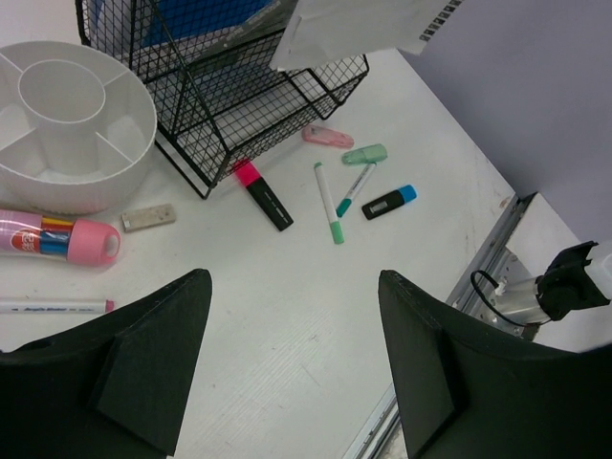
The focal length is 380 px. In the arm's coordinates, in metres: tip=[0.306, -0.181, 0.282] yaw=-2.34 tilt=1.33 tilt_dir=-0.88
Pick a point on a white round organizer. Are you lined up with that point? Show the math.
White round organizer: pixel (79, 120)
Where the gripper would land if lowered straight down: (186, 352)
Gap right in the picture ≈ -0.132 m
Gap up in the picture ≈ 0.185 m
Picture right, in the arm's axes = (cos(yaw), sin(yaw)) = (cos(-2.34), sin(-2.34)) = (-0.696, -0.718)
Picture up, in the arm's axes = (-sin(yaw), cos(yaw)) = (0.718, -0.696)
Move = gap right * picture right + gap up * picture up = -0.132 * (-0.696, -0.718) + 0.185 * (0.718, -0.696) = (0.225, -0.034) m
New position = tip + move = (0.306, -0.181) + (0.225, -0.034) = (0.531, -0.215) m
Distance to move = sqrt(0.225^2 + (-0.034)^2) = 0.228 m
Lined up (within 0.02 m)? 0.228 >= 0.02, so no
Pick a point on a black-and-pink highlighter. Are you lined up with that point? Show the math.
Black-and-pink highlighter: pixel (250, 176)
Where the gripper would land if lowered straight down: (186, 352)
Gap right in the picture ≈ 0.048 m
Gap up in the picture ≈ 0.215 m
Picture right, in the arm's axes = (cos(yaw), sin(yaw)) = (cos(-2.34), sin(-2.34)) = (-0.696, -0.718)
Picture up, in the arm's axes = (-sin(yaw), cos(yaw)) = (0.718, -0.696)
Move = gap right * picture right + gap up * picture up = 0.048 * (-0.696, -0.718) + 0.215 * (0.718, -0.696) = (0.121, -0.184) m
New position = tip + move = (0.306, -0.181) + (0.121, -0.184) = (0.427, -0.365) m
Distance to move = sqrt(0.121^2 + (-0.184)^2) = 0.220 m
Lined up (within 0.02 m)? 0.220 >= 0.02, so no
